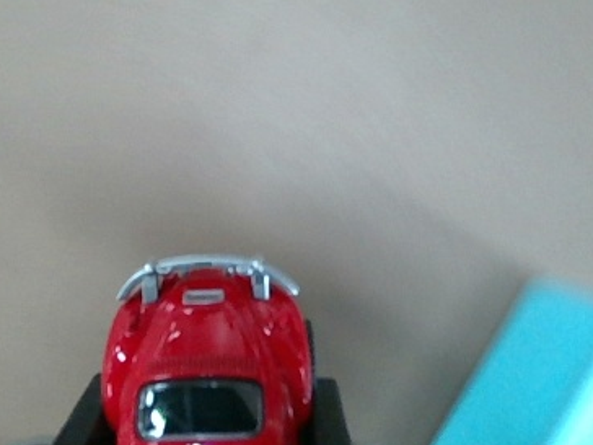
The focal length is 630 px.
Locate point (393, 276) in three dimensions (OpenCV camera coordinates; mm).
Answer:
(47, 26, 318)

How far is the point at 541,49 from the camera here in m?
0.305

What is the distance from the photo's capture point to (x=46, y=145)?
0.305 metres

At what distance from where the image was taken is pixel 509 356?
291mm

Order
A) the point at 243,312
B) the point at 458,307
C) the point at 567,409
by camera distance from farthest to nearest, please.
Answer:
the point at 458,307, the point at 567,409, the point at 243,312

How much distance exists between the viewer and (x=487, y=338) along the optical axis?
0.323 m

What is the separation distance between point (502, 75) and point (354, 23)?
2.99 inches

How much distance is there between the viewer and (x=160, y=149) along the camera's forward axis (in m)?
0.307

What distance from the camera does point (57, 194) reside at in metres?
0.308

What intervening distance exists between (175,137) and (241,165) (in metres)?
0.036

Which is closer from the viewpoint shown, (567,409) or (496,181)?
(567,409)

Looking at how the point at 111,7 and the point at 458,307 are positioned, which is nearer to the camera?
the point at 111,7

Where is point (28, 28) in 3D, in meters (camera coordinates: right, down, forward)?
(-0.132, -0.095, 0.297)

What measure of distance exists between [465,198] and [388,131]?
0.164 ft

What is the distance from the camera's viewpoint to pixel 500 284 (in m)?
0.319

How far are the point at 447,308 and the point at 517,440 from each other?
86 mm

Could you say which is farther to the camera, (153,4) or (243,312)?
(153,4)

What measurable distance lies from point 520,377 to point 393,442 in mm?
88

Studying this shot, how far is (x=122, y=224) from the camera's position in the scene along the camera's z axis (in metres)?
0.311

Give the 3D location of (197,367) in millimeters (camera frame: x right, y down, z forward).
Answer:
(-19, 27, 119)

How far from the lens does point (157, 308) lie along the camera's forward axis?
133 mm

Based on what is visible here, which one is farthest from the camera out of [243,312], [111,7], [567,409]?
[111,7]

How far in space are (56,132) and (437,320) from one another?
21.1 cm
